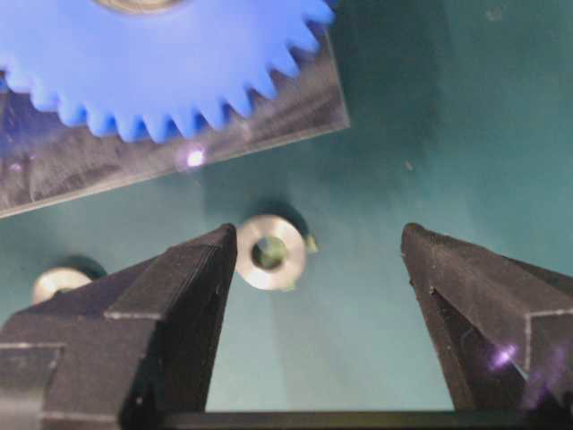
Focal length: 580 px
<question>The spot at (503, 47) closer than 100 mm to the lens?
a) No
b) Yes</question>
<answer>a)</answer>
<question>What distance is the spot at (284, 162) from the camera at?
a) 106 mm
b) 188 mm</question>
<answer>b)</answer>
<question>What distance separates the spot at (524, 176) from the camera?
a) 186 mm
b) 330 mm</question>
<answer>a)</answer>
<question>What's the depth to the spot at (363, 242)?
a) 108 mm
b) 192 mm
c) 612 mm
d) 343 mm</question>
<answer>b)</answer>
